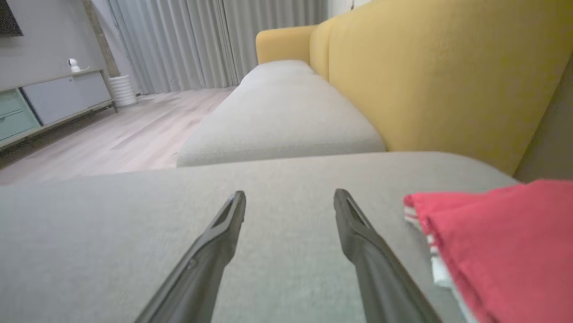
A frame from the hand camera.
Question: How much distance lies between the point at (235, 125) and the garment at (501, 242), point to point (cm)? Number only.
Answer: 58.5

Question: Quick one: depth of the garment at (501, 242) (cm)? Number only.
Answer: 15.0

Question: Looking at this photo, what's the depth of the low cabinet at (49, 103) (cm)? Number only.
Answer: 176.4

